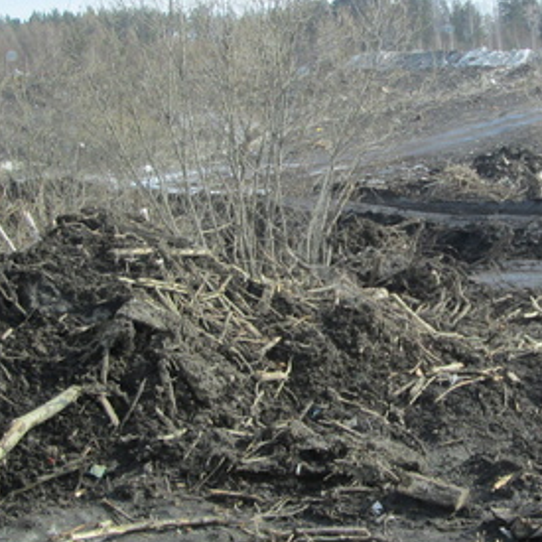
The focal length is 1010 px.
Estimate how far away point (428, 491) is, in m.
5.08
